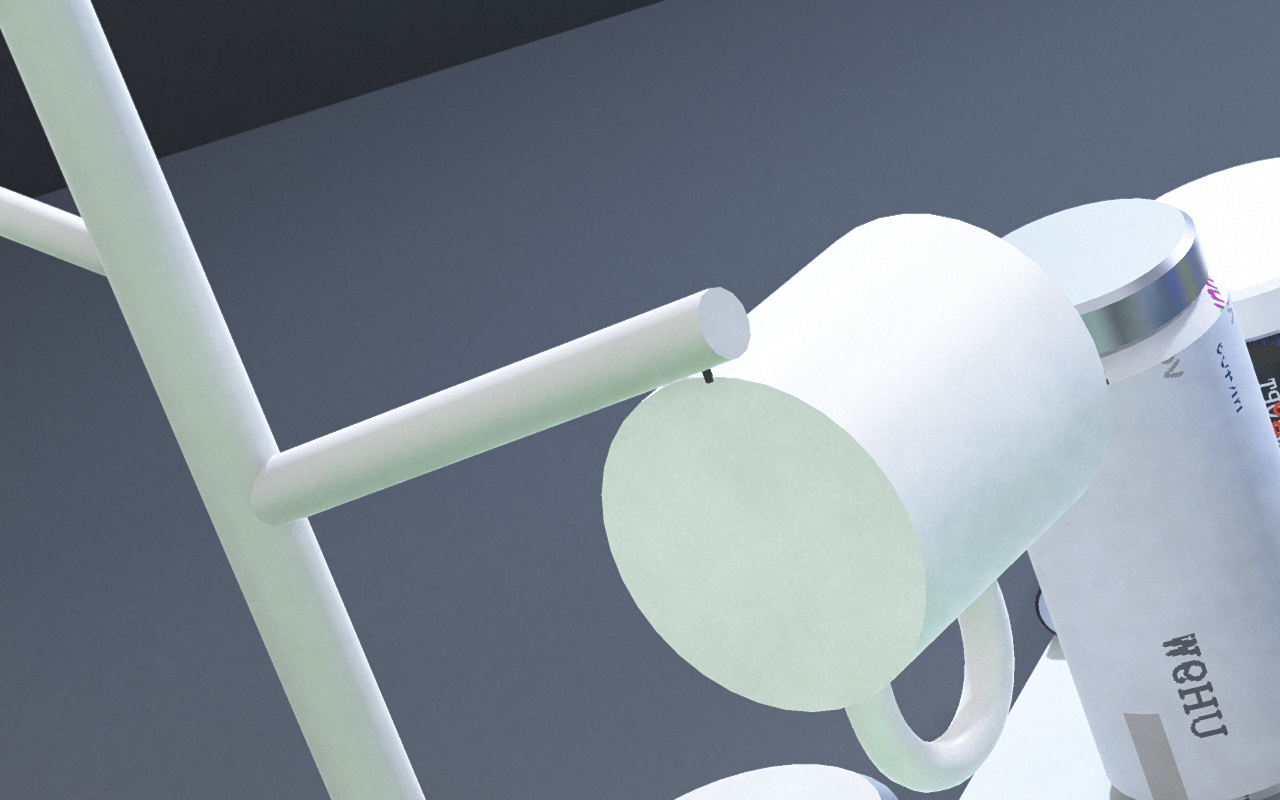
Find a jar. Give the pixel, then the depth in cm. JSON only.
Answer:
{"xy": [1167, 515], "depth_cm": 115.2}

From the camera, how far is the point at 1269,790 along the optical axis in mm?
1186

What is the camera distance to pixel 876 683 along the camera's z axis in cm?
91.3

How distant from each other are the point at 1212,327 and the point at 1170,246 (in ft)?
0.071

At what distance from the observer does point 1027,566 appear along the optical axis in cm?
134.7

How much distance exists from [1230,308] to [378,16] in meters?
0.773

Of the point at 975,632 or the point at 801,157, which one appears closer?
the point at 975,632

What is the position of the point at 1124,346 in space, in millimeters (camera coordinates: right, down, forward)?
(114, -13, 1138)

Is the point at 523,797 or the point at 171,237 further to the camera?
the point at 523,797

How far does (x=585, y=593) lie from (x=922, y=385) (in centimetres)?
52.8

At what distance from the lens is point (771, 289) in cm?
158.4

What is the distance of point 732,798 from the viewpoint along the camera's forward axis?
120.8cm

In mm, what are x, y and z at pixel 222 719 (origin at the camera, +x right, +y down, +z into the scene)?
(-124, 95, 1436)

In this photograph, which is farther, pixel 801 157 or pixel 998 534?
pixel 801 157

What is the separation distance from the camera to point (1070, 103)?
1.638m

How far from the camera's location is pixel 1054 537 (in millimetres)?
1166

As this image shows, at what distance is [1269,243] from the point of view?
1.242 meters

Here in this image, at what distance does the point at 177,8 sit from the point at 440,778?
60.2 centimetres
